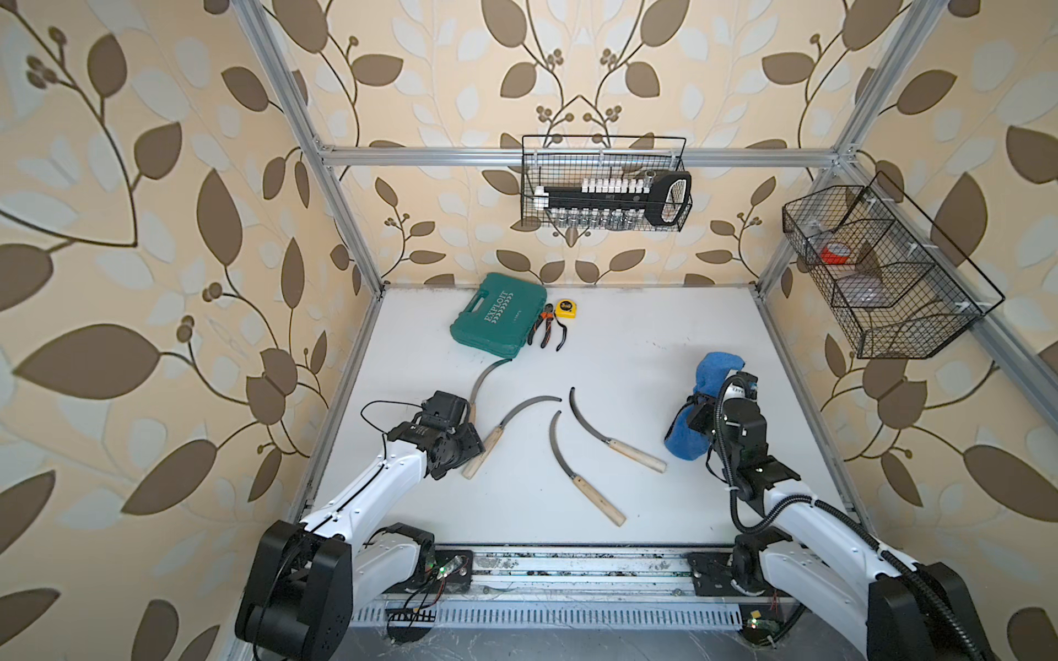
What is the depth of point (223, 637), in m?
0.699
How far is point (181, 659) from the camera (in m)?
0.614
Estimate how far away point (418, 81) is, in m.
0.835
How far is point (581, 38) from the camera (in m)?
0.771
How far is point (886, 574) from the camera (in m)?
0.435
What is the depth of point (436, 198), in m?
1.044
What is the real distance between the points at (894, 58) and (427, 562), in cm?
124.4
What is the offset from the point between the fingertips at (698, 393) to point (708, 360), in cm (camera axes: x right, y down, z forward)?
1.3, -7.3, -1.8
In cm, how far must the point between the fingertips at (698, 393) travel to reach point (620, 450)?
21.1
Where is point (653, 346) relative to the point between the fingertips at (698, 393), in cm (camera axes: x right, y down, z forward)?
-3.8, -9.2, 22.2
